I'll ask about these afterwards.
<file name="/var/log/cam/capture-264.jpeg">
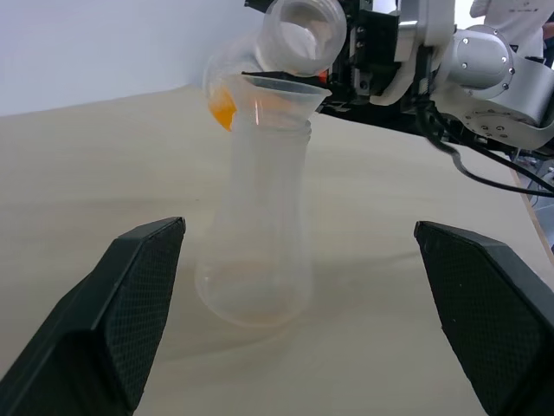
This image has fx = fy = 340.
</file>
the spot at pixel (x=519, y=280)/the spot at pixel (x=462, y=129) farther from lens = spot at pixel (x=462, y=129)
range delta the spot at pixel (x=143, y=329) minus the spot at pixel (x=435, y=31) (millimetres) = -112
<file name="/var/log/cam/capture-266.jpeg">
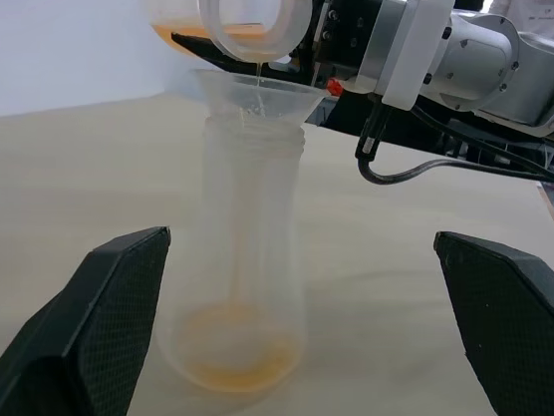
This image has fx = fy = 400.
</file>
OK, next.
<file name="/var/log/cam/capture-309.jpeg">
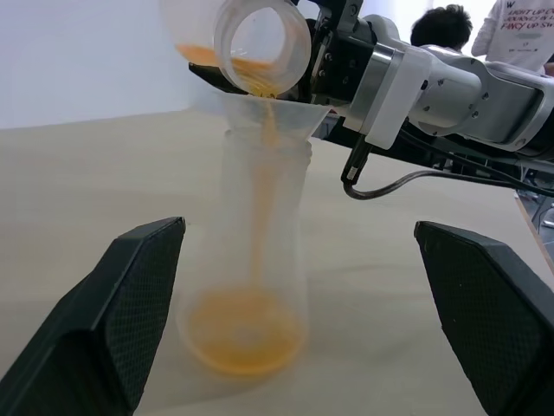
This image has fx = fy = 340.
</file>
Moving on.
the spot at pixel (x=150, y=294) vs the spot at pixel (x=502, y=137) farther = spot at pixel (x=502, y=137)
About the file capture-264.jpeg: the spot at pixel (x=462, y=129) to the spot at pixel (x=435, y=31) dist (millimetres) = 131
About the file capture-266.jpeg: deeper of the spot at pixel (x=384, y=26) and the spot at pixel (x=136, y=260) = spot at pixel (x=384, y=26)
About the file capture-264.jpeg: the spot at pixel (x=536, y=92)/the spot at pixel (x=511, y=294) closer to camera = spot at pixel (x=511, y=294)
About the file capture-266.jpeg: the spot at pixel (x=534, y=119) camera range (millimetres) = 243
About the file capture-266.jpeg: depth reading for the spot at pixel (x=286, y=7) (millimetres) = 178
